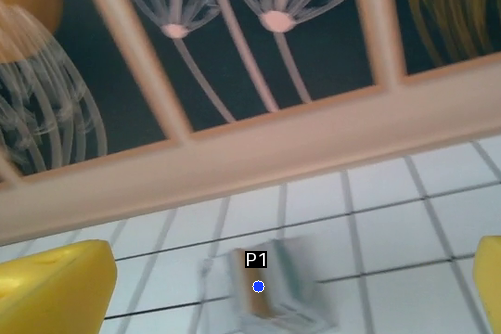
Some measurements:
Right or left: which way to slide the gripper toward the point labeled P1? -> Left!
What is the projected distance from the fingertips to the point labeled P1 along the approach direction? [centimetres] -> 19.1 cm forward.
